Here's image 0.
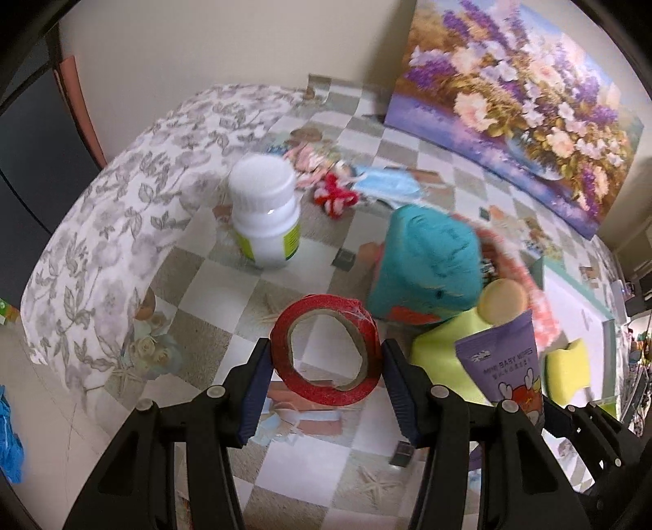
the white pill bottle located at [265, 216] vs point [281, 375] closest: point [281, 375]
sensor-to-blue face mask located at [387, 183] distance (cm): 29.2
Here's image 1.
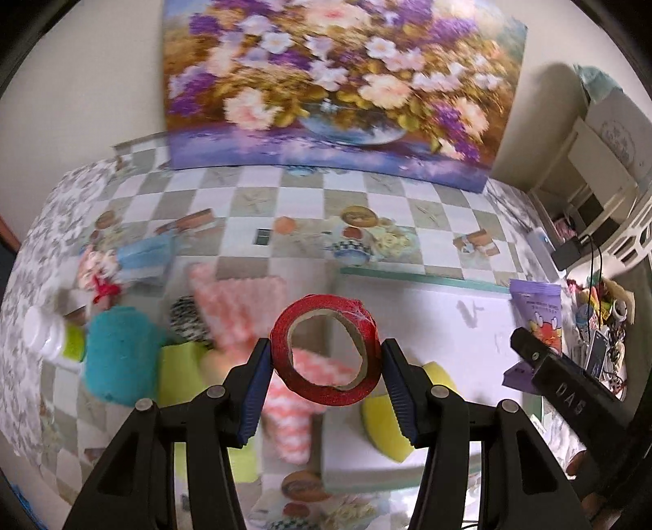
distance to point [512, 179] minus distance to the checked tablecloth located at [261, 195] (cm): 12.7
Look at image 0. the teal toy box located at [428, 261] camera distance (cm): 16.5
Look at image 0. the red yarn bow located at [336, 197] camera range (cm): 27.0
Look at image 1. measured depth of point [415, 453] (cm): 21.0
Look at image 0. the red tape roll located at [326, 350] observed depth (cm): 21.9
